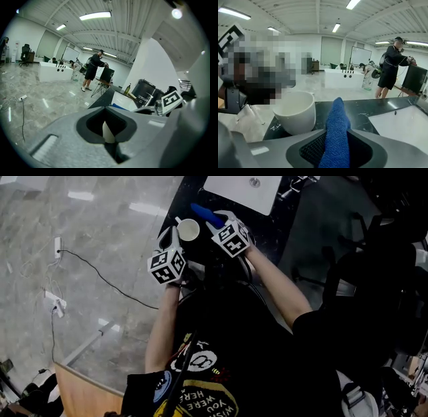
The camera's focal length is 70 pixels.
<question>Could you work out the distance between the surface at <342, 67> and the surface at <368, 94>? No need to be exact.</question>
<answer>2.6 meters.</answer>
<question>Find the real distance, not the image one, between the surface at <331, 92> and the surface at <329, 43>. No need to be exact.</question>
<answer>4.0 meters.</answer>
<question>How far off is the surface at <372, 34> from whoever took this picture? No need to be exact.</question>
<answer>3.1 meters.</answer>
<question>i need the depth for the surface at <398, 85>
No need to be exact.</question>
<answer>0.9 meters.</answer>
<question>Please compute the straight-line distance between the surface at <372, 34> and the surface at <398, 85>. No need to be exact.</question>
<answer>4.0 meters.</answer>
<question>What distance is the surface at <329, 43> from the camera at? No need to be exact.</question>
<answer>4.8 meters.</answer>
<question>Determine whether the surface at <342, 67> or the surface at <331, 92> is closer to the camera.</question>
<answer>The surface at <331, 92>.</answer>
